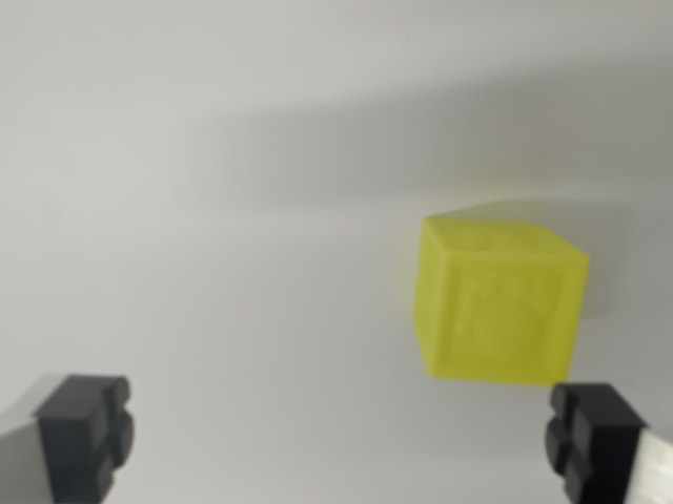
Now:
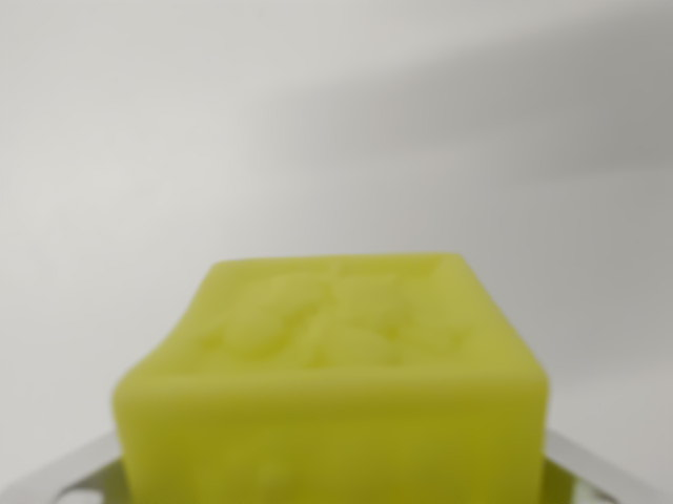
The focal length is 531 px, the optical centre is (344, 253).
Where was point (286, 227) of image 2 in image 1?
[399, 293]
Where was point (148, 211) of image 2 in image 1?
[236, 262]
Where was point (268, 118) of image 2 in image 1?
[398, 165]
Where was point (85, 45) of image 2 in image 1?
[185, 57]
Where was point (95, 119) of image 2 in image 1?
[185, 148]
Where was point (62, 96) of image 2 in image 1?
[148, 116]
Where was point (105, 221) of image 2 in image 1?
[181, 269]
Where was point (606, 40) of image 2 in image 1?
out of view
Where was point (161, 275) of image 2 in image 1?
[240, 338]
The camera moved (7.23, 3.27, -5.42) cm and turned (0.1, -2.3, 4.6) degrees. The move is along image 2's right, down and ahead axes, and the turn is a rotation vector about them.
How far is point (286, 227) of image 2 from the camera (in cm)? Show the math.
In image 1: (399, 293)
Lens distortion: small
Without the rotation = (399, 293) rotated by (-0.1, 2.3, -4.6) degrees = (424, 289)
Disparity in x = 424 - 286 = 138 px
Pixels from centre = 424 - 344 = 80 px
Depth = (focal length * move right - pixels from centre * move ahead) / disparity = (531 * 7.23 - 80 * (-5.42)) / 138 = (3839.13 - (-433.6)) / 138 = 4272.73 / 138 = 31.0 cm
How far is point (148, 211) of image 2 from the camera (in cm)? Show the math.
In image 1: (236, 262)
Lens distortion: small
Without the rotation = (236, 262) rotated by (-0.1, 2.3, -4.6) degrees = (259, 271)
Disparity in x = 259 - 148 = 111 px
Pixels from centre = 259 - 344 = -85 px
Depth = (focal length * move right - pixels from centre * move ahead) / disparity = (531 * 7.23 - (-85) * (-5.42)) / 111 = (3839.13 - 460.7) / 111 = 3378.43 / 111 = 30.4 cm
